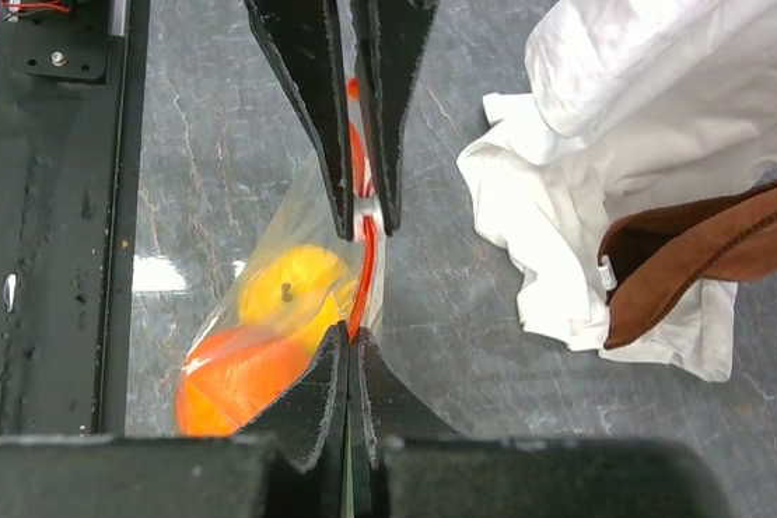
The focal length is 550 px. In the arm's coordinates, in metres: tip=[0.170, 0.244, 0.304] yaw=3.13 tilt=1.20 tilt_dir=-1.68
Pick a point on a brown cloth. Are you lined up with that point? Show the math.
Brown cloth: pixel (741, 237)
Where the gripper would land, going straight down: (255, 415)
Error right in the picture ≈ 0.253 m
Error up in the picture ≈ 0.089 m
Picture right, in the arm's axes = (cos(yaw), sin(yaw)) = (cos(3.13), sin(3.13)) = (-1.000, 0.012)
Picture up, in the arm's axes = (-sin(yaw), cos(yaw)) = (-0.012, -1.000)
Move = error right * picture right + error up * picture up = 0.253 * (-1.000, 0.012) + 0.089 * (-0.012, -1.000) = (-0.254, -0.086) m
Target = tip + move = (0.170, 0.244) + (-0.254, -0.086) = (-0.084, 0.158) m
Length of the move = sqrt((-0.254)^2 + (-0.086)^2) = 0.268 m
Lined up (within 0.02 m)? 0.268 >= 0.02, so no
